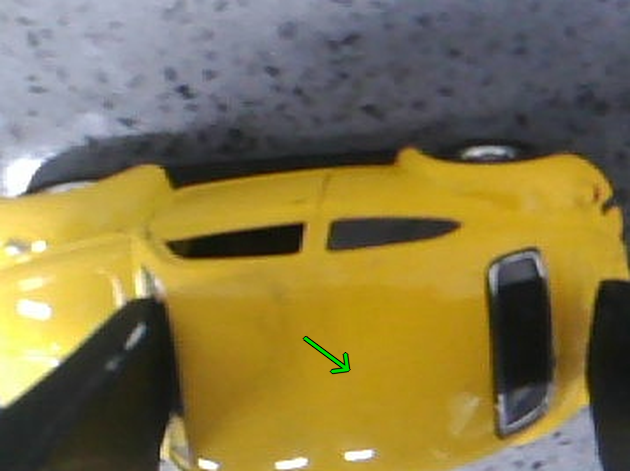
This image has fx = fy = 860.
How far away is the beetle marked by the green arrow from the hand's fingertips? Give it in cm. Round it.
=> 1
